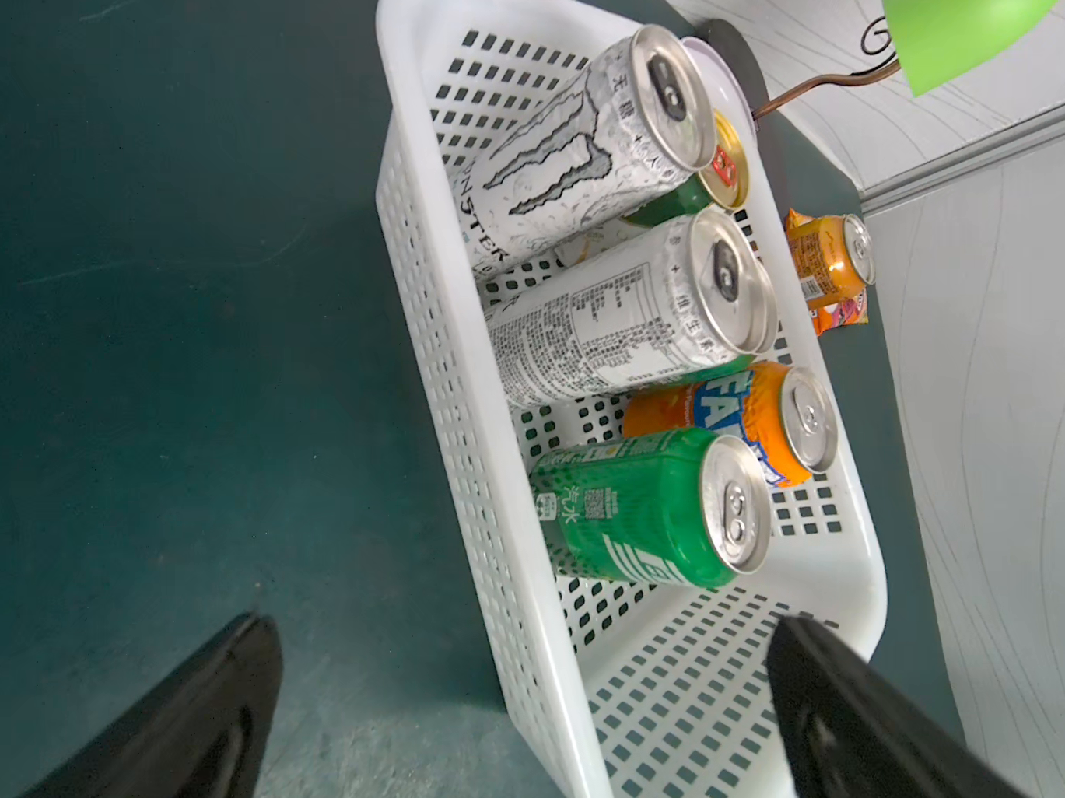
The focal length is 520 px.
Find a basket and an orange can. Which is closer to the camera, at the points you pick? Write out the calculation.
Basket: pixel (629, 665), depth ≈ 29.1 cm
Orange can: pixel (832, 253), depth ≈ 38.6 cm
Compare the depths: 29.1 < 38.6
Closer: basket
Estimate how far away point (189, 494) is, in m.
0.20
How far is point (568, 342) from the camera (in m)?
0.22
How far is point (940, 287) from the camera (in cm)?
75.5
